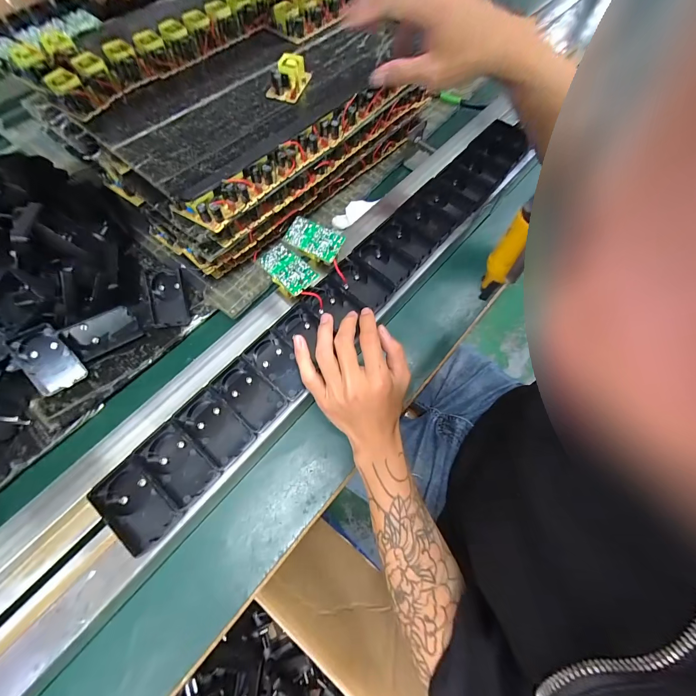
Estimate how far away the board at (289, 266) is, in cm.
33.6
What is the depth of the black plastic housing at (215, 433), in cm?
28.5
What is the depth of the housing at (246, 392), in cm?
29.9
